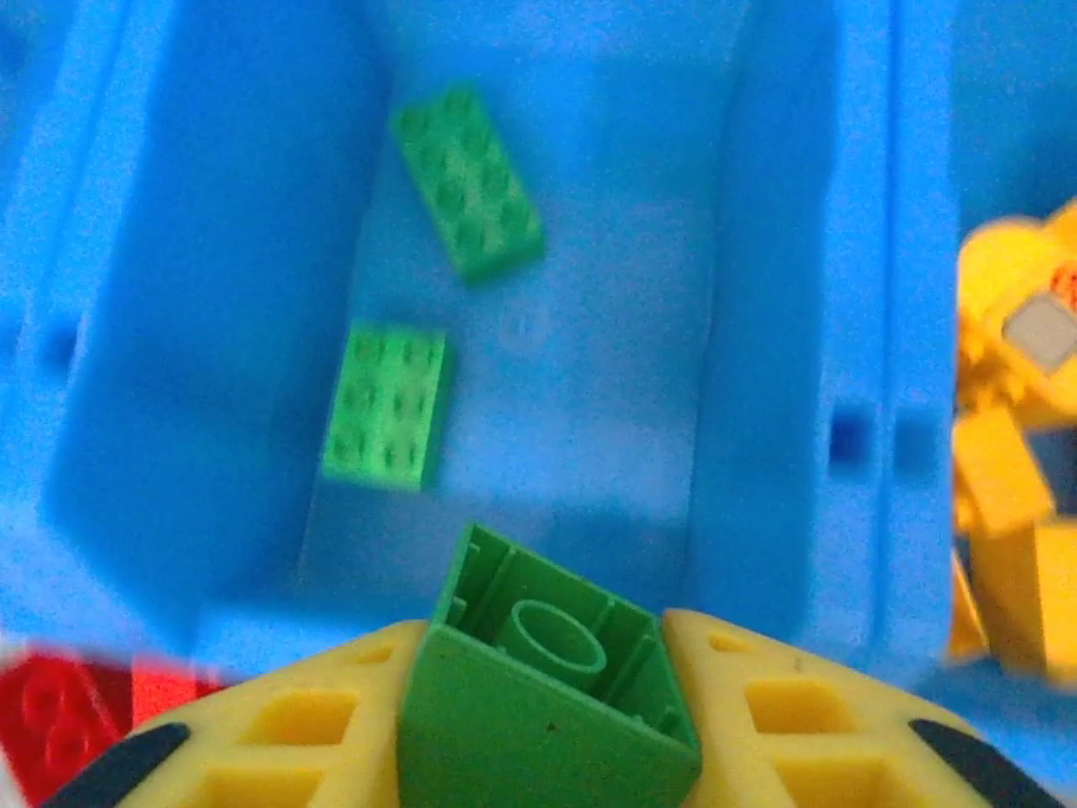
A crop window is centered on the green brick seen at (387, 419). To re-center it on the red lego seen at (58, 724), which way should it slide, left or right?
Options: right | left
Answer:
left
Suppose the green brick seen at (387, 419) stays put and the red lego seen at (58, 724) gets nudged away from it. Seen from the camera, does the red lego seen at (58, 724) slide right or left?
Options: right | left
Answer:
left
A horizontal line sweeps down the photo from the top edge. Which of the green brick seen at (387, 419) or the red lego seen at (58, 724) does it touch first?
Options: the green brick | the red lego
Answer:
the green brick
